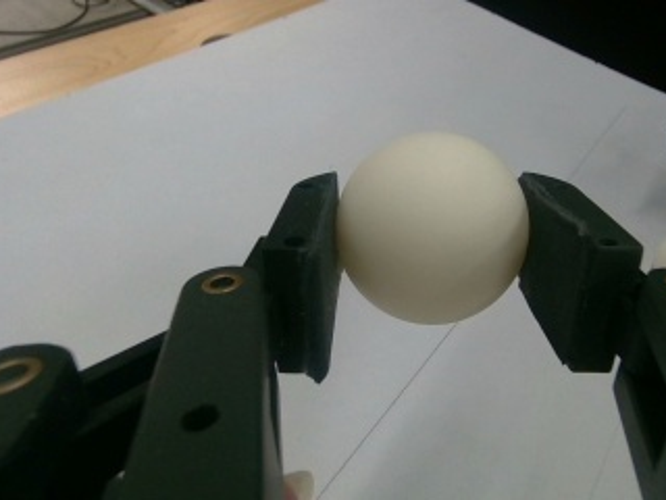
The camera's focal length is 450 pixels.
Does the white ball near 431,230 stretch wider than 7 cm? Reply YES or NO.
NO
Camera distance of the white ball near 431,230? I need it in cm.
approximately 9.7 cm
